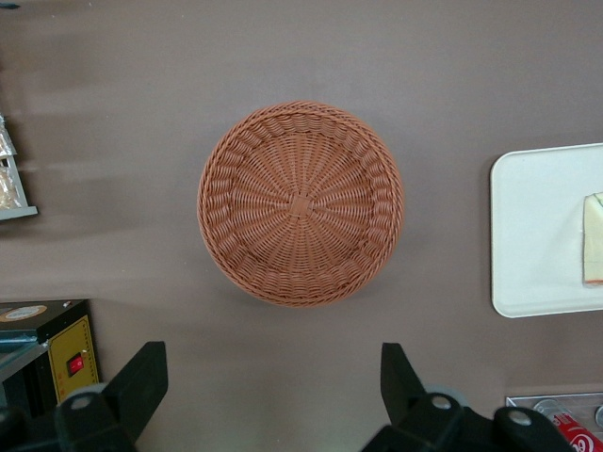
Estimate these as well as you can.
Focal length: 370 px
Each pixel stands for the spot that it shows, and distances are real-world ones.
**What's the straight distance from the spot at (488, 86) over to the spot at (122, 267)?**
635 mm

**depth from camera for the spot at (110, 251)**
591 mm

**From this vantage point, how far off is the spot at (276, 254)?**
573 mm

